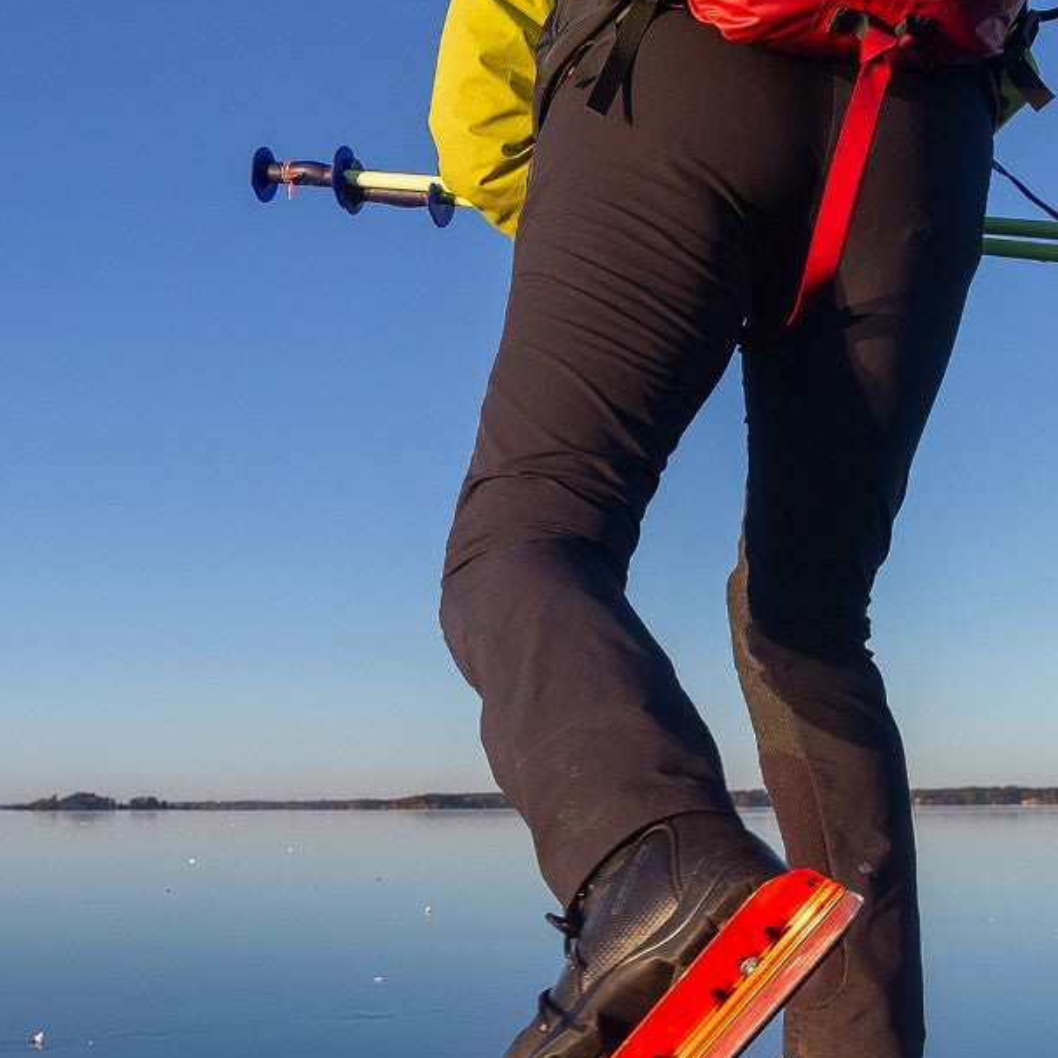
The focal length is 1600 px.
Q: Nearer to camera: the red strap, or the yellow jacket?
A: the red strap
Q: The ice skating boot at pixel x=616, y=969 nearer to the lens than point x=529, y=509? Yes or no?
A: yes
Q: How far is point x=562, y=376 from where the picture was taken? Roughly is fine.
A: 115 cm
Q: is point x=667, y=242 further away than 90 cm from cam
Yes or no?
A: yes
